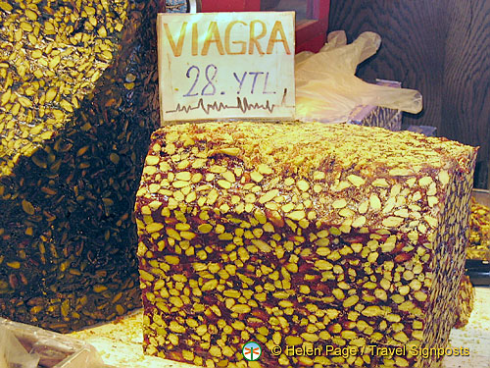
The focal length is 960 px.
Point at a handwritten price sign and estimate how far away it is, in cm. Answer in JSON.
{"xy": [226, 65], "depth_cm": 95.3}
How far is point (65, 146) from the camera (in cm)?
93.9
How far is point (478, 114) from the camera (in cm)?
135.9
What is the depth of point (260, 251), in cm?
87.8
